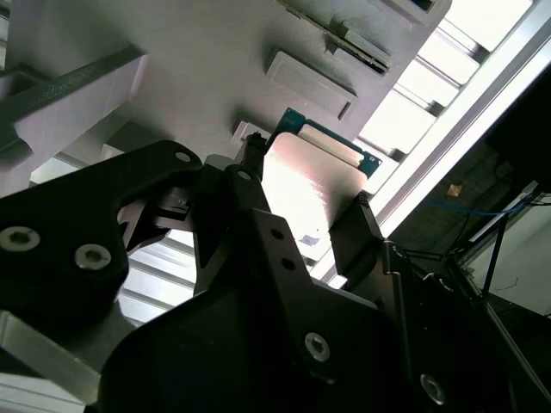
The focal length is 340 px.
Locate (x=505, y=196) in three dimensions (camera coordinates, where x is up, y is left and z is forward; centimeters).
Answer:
(2.6, -82.0, 119.5)

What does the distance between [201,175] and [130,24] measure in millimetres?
136

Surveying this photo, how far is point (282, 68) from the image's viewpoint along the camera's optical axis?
200 millimetres

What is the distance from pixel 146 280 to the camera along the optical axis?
1.038 feet

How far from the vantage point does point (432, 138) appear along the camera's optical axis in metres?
0.239

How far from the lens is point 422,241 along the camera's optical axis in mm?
1335

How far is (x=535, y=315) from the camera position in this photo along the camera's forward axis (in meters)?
1.458

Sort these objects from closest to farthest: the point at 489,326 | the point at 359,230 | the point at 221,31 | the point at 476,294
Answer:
the point at 489,326 < the point at 359,230 < the point at 221,31 < the point at 476,294

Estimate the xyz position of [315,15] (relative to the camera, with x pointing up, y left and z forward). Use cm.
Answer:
(10.7, -2.3, 19.2)

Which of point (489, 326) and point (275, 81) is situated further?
point (275, 81)

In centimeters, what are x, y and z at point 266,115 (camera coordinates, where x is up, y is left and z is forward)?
(5.8, 0.5, 22.5)

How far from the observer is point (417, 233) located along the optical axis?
51.83 inches

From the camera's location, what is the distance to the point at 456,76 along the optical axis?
0.217 meters

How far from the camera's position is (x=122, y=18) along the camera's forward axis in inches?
7.62

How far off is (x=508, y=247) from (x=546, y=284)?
0.975 ft

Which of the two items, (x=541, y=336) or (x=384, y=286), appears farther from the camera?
(x=541, y=336)

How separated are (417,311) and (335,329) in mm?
30

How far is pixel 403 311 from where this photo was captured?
8.7cm

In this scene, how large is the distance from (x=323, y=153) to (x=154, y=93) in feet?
0.430

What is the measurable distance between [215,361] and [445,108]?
0.753 feet

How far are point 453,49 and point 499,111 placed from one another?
56 mm

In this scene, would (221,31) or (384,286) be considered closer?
(384,286)

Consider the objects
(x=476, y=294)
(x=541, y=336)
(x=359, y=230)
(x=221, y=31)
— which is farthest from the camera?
(x=541, y=336)
